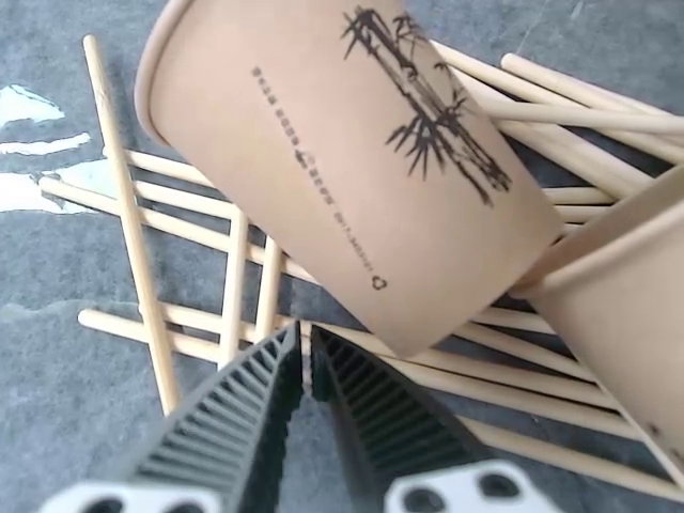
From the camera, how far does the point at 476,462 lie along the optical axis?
0.081 m

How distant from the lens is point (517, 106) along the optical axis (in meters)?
0.137

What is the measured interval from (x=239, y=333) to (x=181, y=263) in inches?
1.08

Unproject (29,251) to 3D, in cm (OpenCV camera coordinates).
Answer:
(-9.0, 0.0, 14.6)

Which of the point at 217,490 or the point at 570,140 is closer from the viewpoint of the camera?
the point at 217,490

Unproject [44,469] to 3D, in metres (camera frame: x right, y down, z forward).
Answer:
(-0.084, 0.064, 0.142)

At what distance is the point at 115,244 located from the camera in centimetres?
14.8

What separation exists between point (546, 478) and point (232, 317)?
97 mm

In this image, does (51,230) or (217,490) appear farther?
(51,230)

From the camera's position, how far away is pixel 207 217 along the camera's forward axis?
14.5 cm

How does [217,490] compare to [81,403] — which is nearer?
[217,490]

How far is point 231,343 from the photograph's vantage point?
137 mm

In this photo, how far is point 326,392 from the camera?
114mm

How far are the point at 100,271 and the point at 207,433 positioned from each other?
0.257ft

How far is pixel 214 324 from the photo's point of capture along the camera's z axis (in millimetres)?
140

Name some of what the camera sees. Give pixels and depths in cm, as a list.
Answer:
- chopstick [136,327]: 14.3 cm

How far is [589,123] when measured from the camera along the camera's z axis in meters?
0.134

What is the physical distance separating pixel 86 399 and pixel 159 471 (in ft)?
0.250
